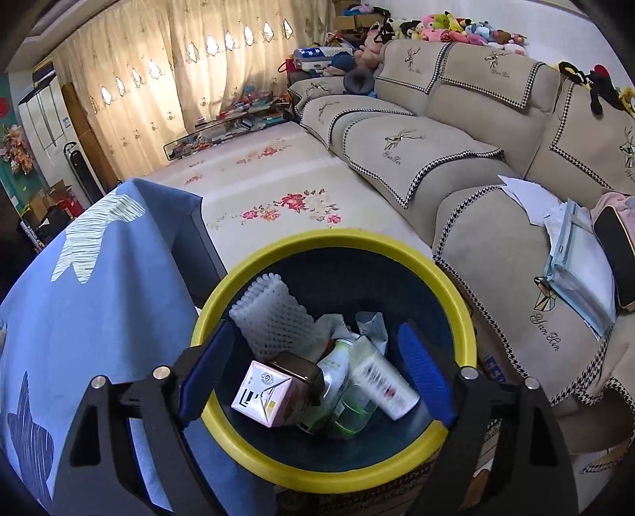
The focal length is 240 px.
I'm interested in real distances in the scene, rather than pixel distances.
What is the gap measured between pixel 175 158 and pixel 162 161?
1.166 feet

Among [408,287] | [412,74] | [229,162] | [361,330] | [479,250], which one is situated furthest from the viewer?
[229,162]

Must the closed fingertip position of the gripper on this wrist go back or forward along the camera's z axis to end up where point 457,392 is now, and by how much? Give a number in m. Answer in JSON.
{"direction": "back", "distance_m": 0.066}

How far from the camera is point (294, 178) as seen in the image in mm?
1273

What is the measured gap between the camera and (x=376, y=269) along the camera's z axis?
9.82 inches

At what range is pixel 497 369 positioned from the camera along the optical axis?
1.802 ft

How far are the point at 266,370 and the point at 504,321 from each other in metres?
0.592

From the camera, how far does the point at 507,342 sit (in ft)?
1.486

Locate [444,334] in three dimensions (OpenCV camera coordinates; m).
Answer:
(0.112, 0.065, 0.185)

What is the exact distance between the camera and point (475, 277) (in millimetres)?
559

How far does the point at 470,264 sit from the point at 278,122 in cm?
209.3

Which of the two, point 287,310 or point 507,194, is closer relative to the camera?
point 287,310

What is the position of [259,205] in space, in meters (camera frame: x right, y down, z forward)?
(-0.271, -0.262, 1.141)

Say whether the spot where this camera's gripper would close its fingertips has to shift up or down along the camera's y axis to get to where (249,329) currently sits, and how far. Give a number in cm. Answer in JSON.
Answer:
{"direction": "down", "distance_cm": 3.0}

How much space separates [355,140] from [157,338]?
112.8cm

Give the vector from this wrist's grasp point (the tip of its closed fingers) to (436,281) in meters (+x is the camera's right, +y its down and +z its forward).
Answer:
(0.104, -0.018, 0.065)

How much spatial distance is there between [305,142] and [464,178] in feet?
4.076

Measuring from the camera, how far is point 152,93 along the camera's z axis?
1646 millimetres

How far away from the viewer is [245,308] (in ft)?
0.723

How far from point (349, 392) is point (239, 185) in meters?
1.312

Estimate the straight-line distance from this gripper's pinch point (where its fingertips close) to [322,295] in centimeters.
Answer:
15.9

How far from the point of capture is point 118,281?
18.2 centimetres

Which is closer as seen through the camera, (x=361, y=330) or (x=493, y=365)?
(x=361, y=330)

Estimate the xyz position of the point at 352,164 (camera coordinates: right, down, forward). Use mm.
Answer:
(177, -460, 1107)

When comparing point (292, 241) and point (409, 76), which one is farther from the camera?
point (409, 76)

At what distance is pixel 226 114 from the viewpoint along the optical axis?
200.5 cm

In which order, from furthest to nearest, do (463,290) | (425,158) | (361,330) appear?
1. (425,158)
2. (463,290)
3. (361,330)
